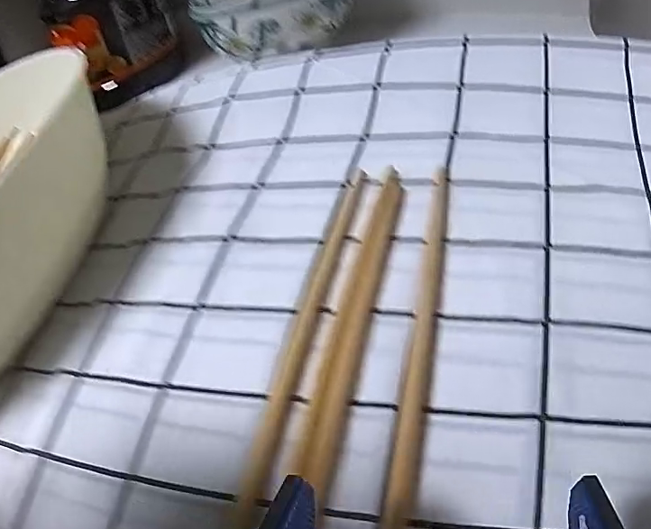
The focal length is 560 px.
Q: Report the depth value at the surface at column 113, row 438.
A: 19.7 centimeters.
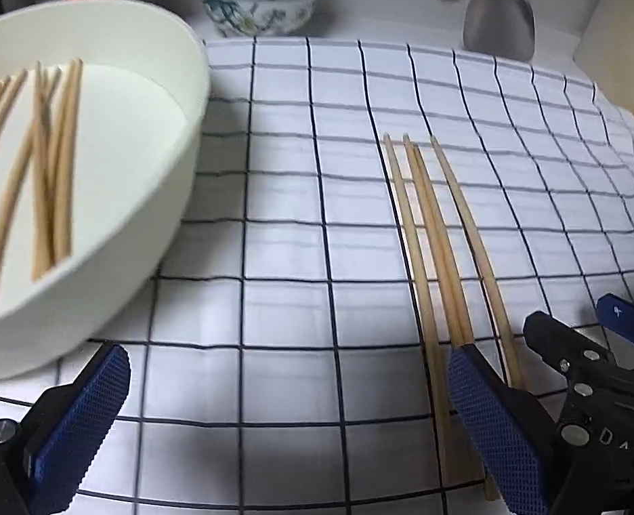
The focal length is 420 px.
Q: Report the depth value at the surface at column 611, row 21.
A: 38.4 centimeters.
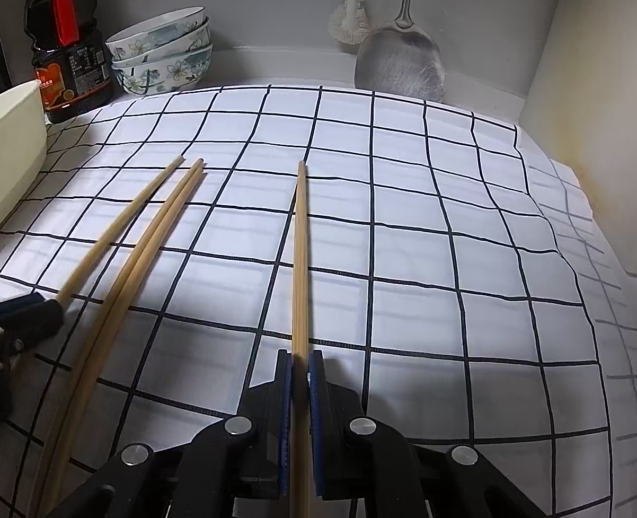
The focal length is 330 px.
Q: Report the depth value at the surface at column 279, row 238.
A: 17.1 centimeters.
